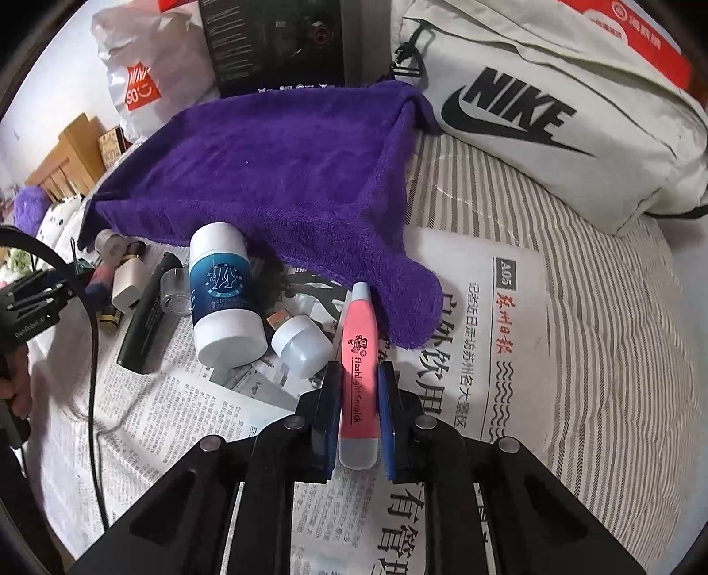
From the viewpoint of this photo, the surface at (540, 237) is 16.7 centimeters away.
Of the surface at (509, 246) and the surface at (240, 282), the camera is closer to the surface at (240, 282).
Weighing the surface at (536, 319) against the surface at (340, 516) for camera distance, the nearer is the surface at (340, 516).
